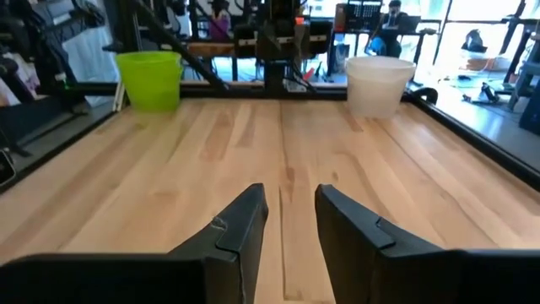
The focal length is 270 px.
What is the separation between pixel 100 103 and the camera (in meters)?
0.70

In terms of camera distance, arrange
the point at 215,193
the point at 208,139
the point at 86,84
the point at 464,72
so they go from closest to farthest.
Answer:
the point at 215,193
the point at 208,139
the point at 86,84
the point at 464,72

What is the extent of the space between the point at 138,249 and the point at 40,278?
28.9cm

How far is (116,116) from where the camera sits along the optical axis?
62.3 centimetres

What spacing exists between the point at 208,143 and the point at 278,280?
309mm

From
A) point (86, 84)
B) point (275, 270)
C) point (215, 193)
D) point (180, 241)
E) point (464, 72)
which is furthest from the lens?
point (464, 72)

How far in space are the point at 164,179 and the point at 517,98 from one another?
362.3cm

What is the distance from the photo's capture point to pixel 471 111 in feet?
9.63

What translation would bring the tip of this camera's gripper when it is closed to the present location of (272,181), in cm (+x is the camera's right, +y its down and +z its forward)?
(-0.4, 2.4, 29.2)

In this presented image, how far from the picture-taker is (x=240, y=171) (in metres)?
0.43

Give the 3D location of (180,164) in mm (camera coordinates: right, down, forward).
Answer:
(-143, 18, 441)

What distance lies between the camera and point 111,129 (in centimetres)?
55.5

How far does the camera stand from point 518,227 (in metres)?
0.32

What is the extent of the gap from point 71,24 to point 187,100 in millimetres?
446

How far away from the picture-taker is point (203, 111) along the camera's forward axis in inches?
25.96

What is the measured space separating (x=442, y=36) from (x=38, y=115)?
443.4cm

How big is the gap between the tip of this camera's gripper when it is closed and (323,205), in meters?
0.02

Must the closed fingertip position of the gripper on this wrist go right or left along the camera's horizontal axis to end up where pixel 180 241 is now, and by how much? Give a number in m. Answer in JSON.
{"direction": "left", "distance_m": 0.106}

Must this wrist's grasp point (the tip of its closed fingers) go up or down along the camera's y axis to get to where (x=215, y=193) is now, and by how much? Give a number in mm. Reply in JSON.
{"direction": "down", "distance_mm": 37}

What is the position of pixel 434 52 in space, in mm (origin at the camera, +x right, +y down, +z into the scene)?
(2290, -1375, 3726)

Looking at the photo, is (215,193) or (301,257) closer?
(301,257)

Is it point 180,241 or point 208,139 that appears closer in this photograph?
point 180,241

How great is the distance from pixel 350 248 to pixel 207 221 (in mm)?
276

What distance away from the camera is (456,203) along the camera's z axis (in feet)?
1.19

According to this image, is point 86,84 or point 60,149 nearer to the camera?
point 60,149

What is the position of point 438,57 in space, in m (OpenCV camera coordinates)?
(2.391, -1.348, 3.813)

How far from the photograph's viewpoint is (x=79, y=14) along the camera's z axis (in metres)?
0.84
